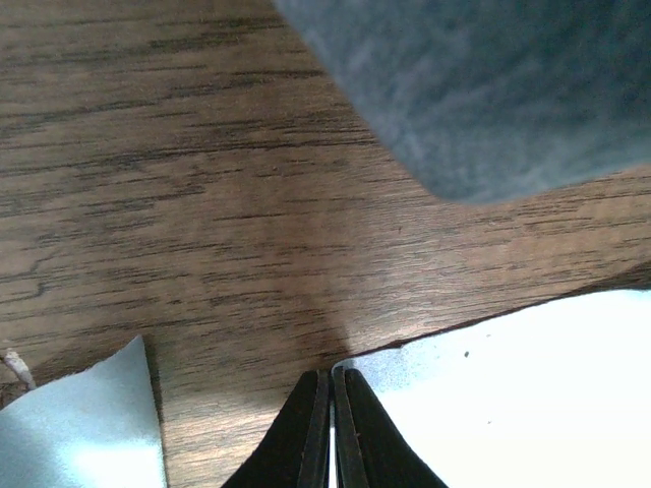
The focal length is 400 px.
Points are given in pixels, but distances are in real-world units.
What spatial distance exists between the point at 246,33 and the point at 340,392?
0.228 ft

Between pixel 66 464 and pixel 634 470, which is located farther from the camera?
pixel 634 470

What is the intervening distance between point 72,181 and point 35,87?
0.016 meters

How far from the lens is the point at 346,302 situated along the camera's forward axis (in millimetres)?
89

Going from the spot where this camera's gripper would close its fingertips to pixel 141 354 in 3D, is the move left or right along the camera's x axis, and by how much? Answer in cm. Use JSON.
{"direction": "left", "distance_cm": 3.9}

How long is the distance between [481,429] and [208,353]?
0.074 m

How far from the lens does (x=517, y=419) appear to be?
4.17 inches

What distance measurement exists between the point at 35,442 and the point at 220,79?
8.4 cm

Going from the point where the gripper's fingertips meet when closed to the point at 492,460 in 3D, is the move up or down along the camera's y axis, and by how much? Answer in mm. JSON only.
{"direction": "down", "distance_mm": 25}

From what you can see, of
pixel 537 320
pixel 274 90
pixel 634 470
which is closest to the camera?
pixel 274 90

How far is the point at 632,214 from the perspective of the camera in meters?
0.091

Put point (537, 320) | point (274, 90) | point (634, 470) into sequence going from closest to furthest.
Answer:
1. point (274, 90)
2. point (537, 320)
3. point (634, 470)

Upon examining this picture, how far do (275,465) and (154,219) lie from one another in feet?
0.165

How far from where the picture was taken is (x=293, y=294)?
0.087 m

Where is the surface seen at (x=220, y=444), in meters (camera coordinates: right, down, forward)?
(-0.027, 0.049, 0.098)

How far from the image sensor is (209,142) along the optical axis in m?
0.074

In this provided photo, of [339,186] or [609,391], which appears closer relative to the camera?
[339,186]

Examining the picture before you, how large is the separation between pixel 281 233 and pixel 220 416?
0.158 feet

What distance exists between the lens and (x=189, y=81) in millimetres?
71

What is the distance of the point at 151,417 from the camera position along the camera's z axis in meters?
0.088

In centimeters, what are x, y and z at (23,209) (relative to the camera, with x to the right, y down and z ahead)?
(-5.7, -0.7, 7.4)

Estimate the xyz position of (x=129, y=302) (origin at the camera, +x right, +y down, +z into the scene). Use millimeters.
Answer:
(-42, 11, 83)

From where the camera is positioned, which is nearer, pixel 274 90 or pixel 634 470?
pixel 274 90

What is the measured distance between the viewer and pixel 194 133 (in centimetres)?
7.4

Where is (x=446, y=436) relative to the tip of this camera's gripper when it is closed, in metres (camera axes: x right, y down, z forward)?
(0.030, 0.015, 0.010)

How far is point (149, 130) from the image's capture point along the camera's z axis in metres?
0.072

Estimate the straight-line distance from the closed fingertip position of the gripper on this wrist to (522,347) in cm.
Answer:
4.8
